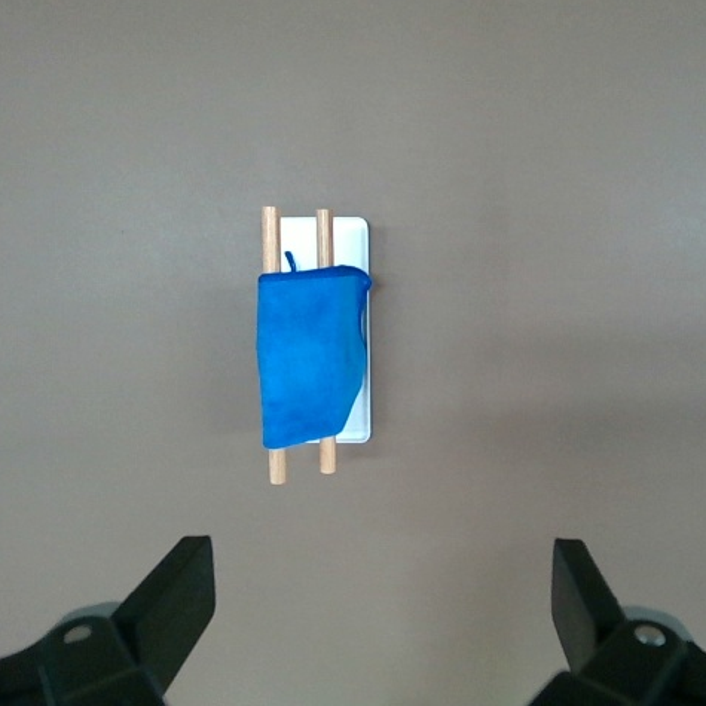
Give the pixel coordinates of any rods. -> x=274, y=465
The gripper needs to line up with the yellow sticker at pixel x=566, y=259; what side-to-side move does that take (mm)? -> There isn't a yellow sticker in this view.
